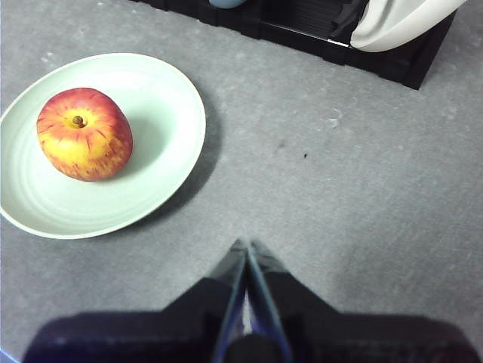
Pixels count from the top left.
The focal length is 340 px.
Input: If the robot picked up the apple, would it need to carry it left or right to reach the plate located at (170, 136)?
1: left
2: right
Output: 2
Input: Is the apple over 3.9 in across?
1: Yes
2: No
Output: 2
